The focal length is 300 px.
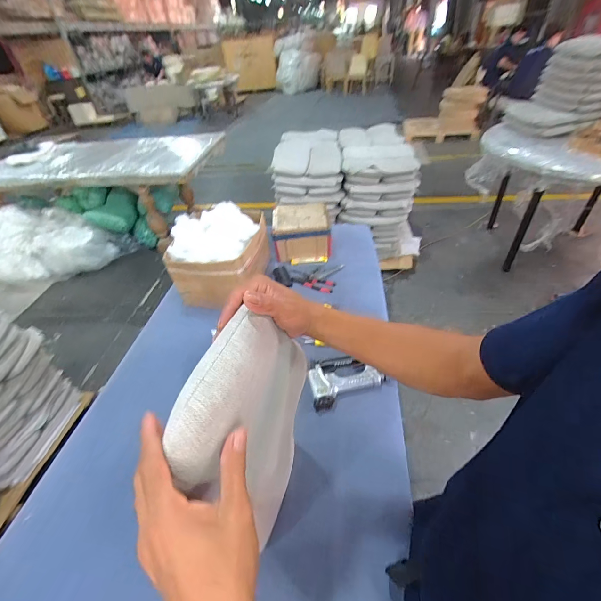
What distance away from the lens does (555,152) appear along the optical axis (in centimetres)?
154.6

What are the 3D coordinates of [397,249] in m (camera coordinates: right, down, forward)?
(0.696, -0.364, 2.170)

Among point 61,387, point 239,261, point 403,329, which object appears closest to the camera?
point 403,329

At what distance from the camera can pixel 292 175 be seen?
6.186ft

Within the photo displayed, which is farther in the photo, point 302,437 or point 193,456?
point 302,437

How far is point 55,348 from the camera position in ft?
6.418

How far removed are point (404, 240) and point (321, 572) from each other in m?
2.059

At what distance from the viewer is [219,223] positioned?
96.0cm

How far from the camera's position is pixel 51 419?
1.409 m

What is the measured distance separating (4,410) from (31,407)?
0.111m

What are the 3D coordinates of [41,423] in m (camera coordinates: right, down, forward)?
(-1.169, 0.554, 1.364)

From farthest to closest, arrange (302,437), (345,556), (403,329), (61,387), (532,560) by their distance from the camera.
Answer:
(61,387), (302,437), (345,556), (403,329), (532,560)

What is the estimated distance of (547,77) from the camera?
1.798 metres

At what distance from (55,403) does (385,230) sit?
207.6 centimetres

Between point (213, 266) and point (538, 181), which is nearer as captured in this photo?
point (213, 266)

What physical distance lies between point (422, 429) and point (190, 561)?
138.0 cm

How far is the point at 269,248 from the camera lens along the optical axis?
1138 mm

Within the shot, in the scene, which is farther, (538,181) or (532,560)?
(538,181)

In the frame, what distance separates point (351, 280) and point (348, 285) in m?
0.030

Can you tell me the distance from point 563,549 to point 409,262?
217.5 cm

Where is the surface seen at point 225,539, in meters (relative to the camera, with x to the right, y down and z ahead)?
(-0.051, 0.165, 0.208)

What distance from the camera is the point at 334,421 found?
67.8 centimetres

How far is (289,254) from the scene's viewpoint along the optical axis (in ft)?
3.788
